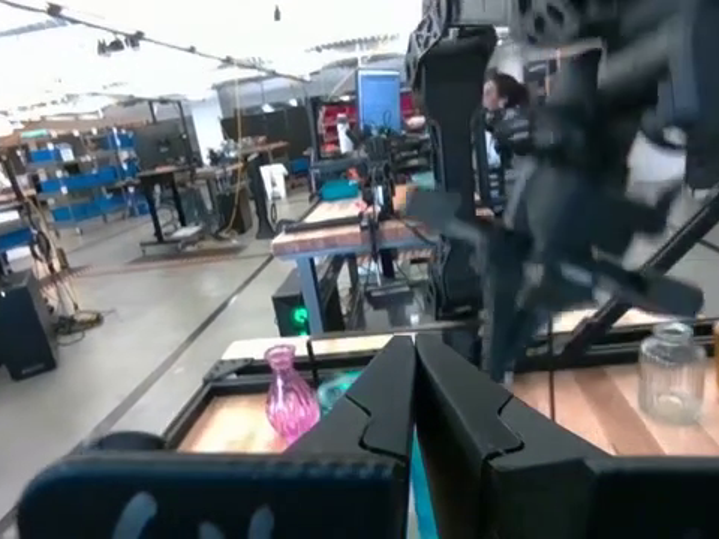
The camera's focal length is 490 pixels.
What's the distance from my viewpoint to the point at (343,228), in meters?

1.743 metres.

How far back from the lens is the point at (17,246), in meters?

4.414 metres.

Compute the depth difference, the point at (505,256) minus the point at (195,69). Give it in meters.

-4.873 metres.

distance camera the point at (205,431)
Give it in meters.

0.627 metres.

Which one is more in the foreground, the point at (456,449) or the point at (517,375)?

The point at (456,449).

